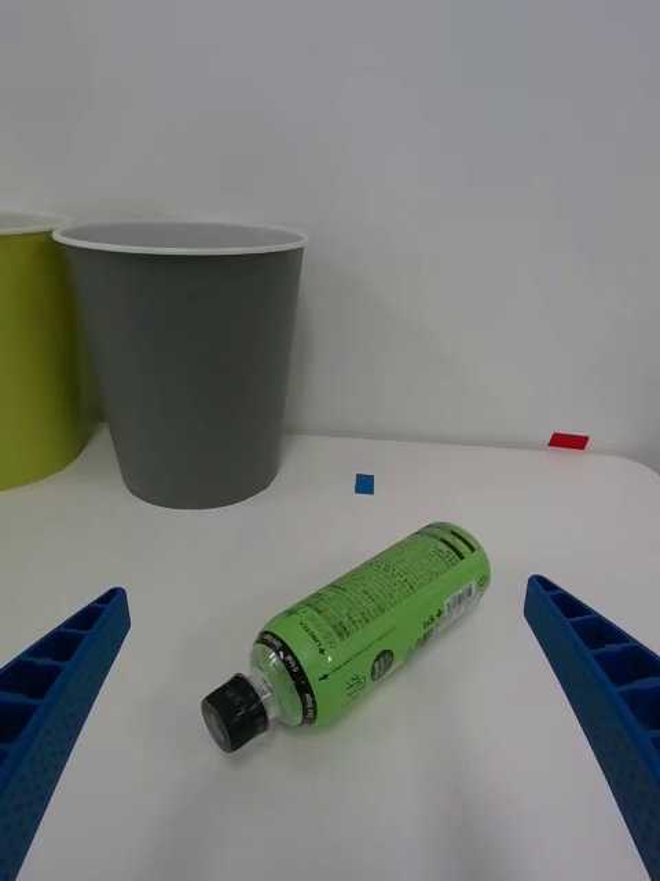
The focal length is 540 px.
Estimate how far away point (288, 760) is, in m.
0.29
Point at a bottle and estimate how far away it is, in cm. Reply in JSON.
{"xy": [360, 632], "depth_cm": 29.8}
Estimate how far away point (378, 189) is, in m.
0.52
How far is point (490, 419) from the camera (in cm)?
63.3
